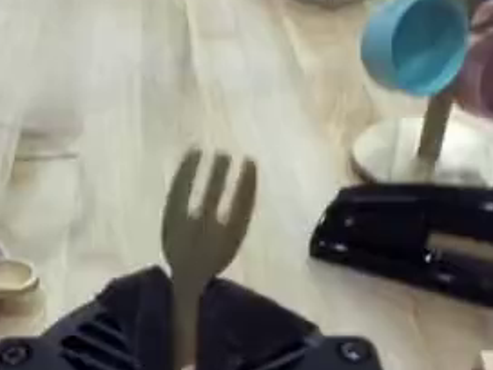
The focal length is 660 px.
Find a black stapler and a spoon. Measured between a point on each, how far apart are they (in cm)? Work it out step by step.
Black stapler: pixel (470, 242), depth ≈ 34.1 cm
Spoon: pixel (6, 276), depth ≈ 35.6 cm
Gap in the image plane ≈ 24.3 cm
Depth gap = 35.6 - 34.1 = 1.5 cm
Straight-line distance = sqrt(gap in the image plane^2 + depth gap^2) = sqrt(24.3^2 + 1.5^2) = 24.3 cm
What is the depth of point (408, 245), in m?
0.36
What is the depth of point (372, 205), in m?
0.36
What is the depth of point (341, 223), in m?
0.37
